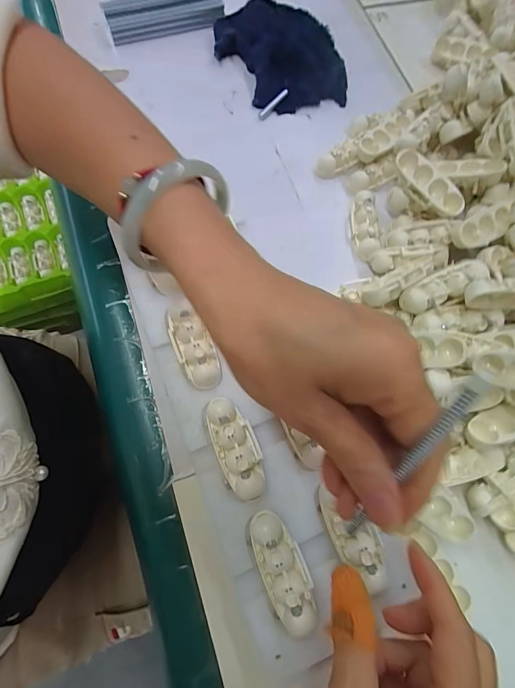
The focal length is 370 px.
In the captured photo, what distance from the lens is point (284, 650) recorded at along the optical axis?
0.203m

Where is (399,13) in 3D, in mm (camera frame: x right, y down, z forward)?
(162, -377, 421)

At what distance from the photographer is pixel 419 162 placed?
289mm

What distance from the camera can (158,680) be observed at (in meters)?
0.845

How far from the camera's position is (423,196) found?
29.3 centimetres

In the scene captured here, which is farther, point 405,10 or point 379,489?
point 405,10

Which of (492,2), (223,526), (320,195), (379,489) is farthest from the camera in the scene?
(492,2)

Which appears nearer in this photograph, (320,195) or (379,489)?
(379,489)

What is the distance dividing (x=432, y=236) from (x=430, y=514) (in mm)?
206

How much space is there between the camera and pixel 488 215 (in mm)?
276

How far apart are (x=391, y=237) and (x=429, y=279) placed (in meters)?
0.056

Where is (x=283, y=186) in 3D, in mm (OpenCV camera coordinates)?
(23, -139, 326)

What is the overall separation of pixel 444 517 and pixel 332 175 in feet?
0.926

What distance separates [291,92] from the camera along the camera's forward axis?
1.165 feet

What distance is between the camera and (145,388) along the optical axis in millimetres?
261

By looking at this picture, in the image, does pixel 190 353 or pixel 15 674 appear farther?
pixel 15 674

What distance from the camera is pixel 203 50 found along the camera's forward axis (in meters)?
0.369

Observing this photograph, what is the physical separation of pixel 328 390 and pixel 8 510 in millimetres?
227

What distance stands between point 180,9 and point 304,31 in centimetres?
12.4

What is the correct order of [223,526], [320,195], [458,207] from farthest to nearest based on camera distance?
[320,195] → [458,207] → [223,526]

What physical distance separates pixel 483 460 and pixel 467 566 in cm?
9.1

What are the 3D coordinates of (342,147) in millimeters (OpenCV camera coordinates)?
(76, -175, 330)

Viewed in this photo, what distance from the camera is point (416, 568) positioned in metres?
0.189
